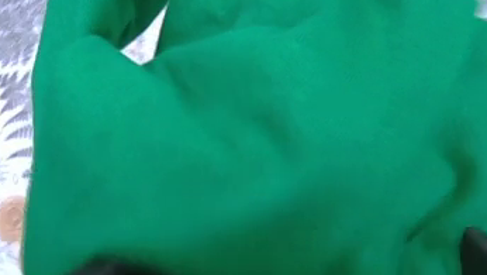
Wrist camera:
1. Does reaching the green cloth at pixel (227, 137) mean moving the hand left or right?
Left.
